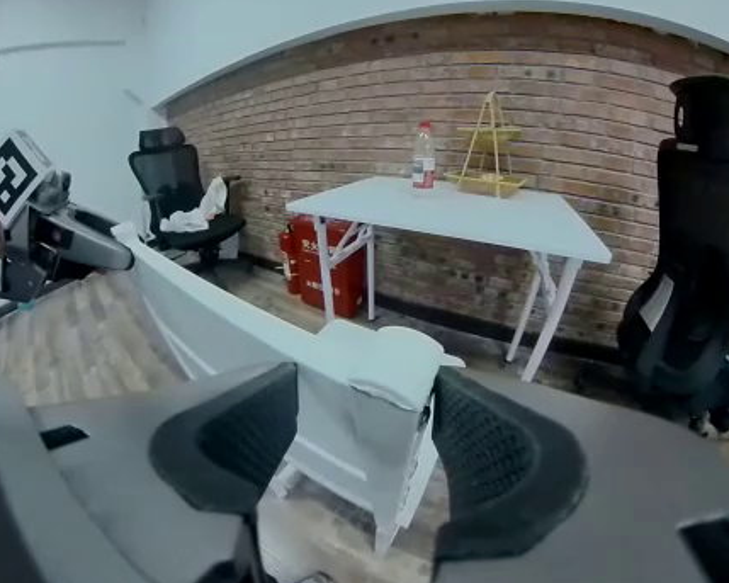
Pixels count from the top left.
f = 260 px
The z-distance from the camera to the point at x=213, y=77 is 3.9 ft.
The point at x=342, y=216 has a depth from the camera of 2.0 ft.
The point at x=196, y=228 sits 4.8 ft from the camera.
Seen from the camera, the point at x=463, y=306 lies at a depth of 4.1 ft.
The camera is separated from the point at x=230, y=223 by 5.0 ft.
